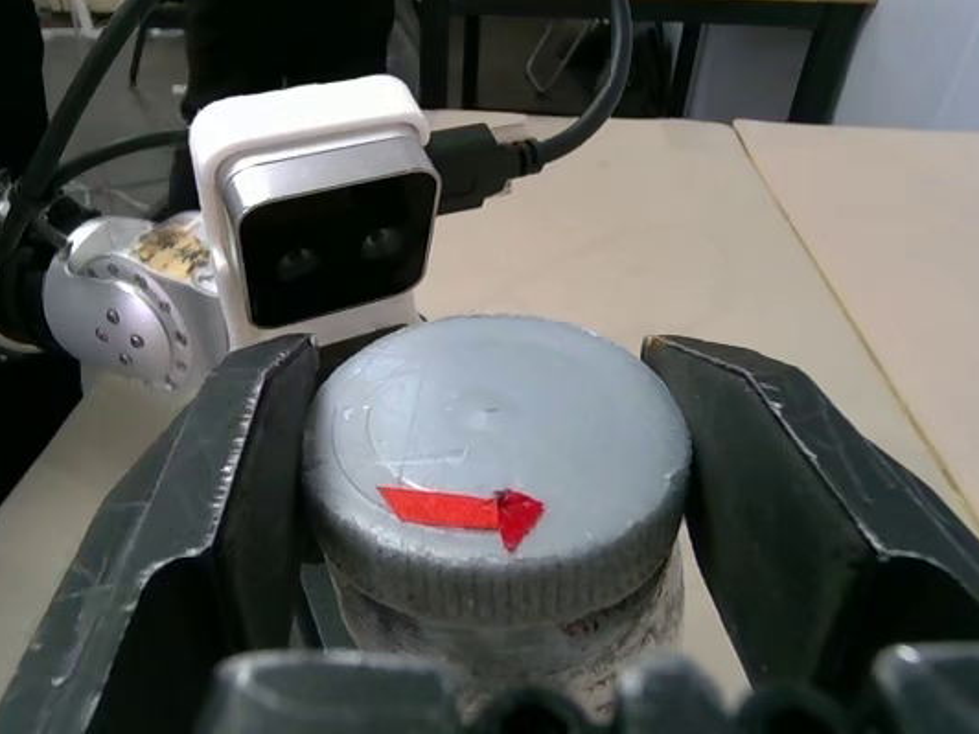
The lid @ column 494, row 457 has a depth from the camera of 8.1 cm.
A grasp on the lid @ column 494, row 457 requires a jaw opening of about 4.3 cm.
